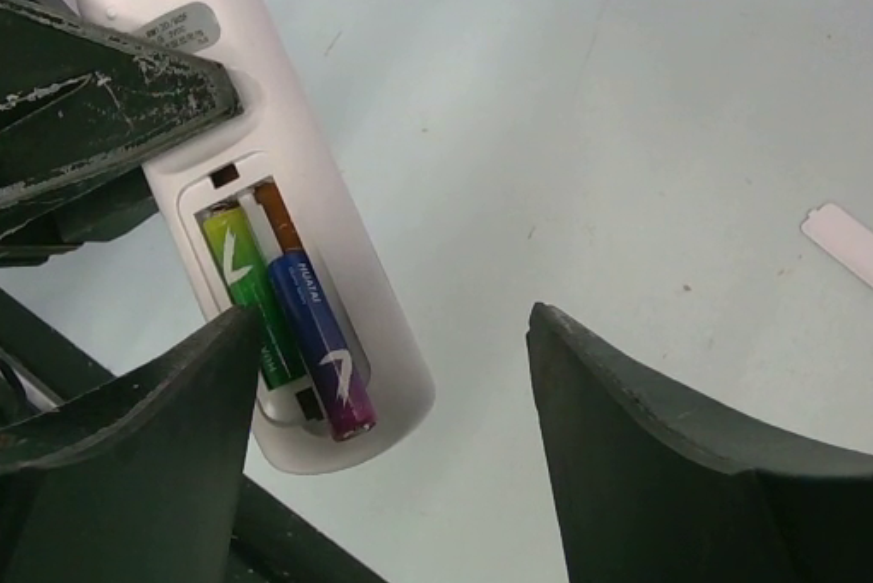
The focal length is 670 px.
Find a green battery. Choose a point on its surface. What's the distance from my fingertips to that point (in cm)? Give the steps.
Where the fingertips would meet: at (393, 321), depth ≈ 14.9 cm
Green battery: at (229, 236), depth ≈ 16.1 cm
Forward = object depth − fingertip depth = 16.1 − 14.9 = 1.2 cm
Right of the fingertips ≈ -4.0 cm
Down from the fingertips ≈ -1.9 cm
Total distance = √(forward² + right² + down²) = √(1.2² + (-4.0)² + (-1.9)²) = 4.6 cm
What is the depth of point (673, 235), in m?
0.434
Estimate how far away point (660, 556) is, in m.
0.075
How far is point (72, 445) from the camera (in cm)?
7.4
